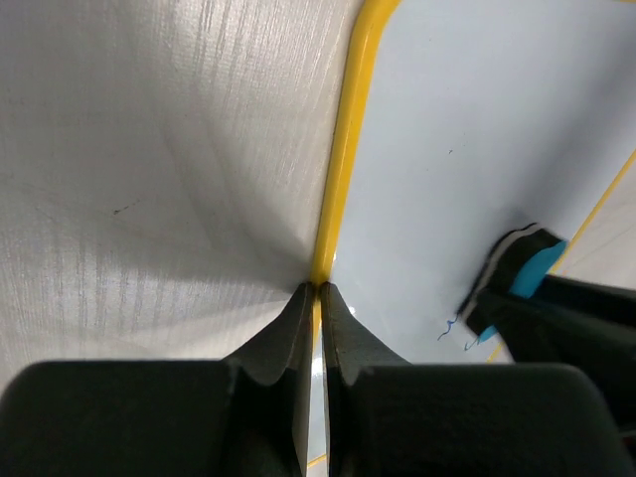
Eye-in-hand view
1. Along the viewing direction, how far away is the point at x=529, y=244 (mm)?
193 mm.
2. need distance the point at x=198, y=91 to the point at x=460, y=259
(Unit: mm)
153 mm.
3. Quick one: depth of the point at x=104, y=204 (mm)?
89 mm.
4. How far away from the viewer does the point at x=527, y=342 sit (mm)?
192 mm.
